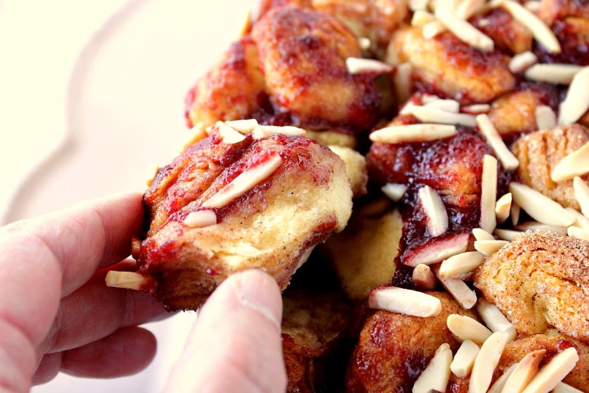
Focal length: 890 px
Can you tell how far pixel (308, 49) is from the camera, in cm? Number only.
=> 23.4
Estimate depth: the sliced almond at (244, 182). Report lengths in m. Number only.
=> 0.191
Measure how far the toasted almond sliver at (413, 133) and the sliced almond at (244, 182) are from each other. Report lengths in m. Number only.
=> 0.054
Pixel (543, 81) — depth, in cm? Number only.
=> 24.3
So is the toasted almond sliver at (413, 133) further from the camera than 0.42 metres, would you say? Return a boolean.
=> False
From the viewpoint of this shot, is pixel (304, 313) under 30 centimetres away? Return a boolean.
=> True
